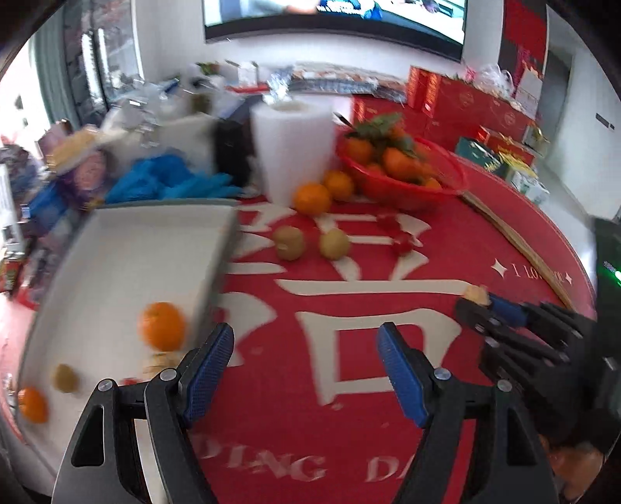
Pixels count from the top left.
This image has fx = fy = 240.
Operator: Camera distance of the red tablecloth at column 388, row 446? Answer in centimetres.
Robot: 11.3
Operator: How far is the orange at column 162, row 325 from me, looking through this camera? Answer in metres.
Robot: 0.134
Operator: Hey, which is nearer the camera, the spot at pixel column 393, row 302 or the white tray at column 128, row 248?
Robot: spot at pixel column 393, row 302
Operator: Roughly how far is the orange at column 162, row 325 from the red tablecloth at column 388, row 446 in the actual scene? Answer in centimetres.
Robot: 16.7
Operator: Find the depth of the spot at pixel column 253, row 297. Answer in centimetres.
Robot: 18.1
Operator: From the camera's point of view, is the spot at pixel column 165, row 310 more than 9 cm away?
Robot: yes
